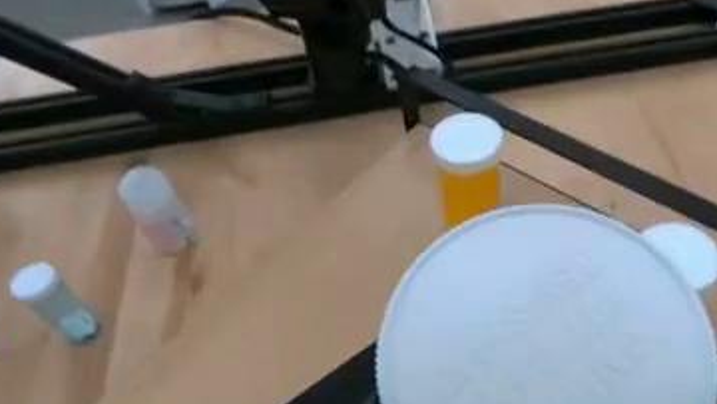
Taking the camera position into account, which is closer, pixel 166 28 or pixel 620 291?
pixel 620 291

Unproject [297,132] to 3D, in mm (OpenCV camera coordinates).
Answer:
(-49, -59, 571)

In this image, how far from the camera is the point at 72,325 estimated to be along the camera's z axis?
1.500 feet

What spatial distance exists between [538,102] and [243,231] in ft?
0.865

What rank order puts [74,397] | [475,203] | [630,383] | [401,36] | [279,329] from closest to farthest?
1. [630,383]
2. [475,203]
3. [279,329]
4. [74,397]
5. [401,36]

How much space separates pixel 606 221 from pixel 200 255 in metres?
0.439

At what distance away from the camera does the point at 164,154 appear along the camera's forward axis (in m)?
0.584

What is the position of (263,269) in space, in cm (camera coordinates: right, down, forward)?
(-3.9, 3.0, 28.6)

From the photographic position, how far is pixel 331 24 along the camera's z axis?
51.6cm

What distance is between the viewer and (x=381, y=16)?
52.8 cm

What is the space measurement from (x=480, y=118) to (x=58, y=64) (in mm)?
404

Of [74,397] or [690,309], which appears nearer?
[690,309]

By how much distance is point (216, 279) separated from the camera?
1.575 ft

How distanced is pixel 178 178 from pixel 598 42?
0.382 metres

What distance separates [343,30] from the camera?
52.3cm

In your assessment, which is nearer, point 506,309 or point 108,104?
point 506,309

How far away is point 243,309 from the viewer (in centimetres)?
27.5

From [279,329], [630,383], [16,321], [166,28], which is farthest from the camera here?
[166,28]

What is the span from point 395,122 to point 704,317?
0.488m

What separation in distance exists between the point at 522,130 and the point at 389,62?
0.937 ft

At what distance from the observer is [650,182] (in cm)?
23.6

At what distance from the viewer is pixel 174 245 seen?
19.63 inches

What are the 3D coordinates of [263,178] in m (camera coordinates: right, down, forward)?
(-0.073, -0.018, 0.541)
